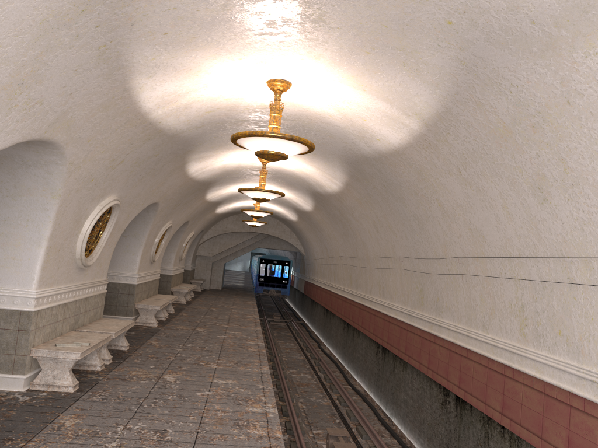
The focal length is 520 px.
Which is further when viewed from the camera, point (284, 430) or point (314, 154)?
point (314, 154)

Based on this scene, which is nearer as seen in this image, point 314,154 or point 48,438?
point 48,438

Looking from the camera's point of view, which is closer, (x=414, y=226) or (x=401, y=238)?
(x=414, y=226)

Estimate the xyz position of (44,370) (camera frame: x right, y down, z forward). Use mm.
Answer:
(-3197, 1846, 6510)

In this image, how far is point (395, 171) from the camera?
7.64m

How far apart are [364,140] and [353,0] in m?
3.44

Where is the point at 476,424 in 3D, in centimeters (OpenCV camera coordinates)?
(228, 257, 664)

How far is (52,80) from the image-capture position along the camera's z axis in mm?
4271

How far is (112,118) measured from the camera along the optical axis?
574cm

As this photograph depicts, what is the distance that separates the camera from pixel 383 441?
888 centimetres

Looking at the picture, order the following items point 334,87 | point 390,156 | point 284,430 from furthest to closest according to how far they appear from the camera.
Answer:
point 284,430 → point 390,156 → point 334,87

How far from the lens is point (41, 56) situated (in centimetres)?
388

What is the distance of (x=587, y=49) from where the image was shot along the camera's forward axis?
325 cm

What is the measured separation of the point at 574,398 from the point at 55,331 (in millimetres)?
6424

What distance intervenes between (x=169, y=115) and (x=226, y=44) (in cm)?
198

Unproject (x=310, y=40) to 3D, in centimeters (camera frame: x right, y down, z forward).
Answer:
(11, -175, 493)

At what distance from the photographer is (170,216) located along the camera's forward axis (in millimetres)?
13601

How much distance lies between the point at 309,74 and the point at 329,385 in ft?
28.7

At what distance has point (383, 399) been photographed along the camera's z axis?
35.4 feet

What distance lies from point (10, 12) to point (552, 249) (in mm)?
4750

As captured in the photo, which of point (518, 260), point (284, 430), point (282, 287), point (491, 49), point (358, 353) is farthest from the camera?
point (282, 287)

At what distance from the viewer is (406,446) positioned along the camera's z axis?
8510 millimetres

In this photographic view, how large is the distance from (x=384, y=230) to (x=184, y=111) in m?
4.88
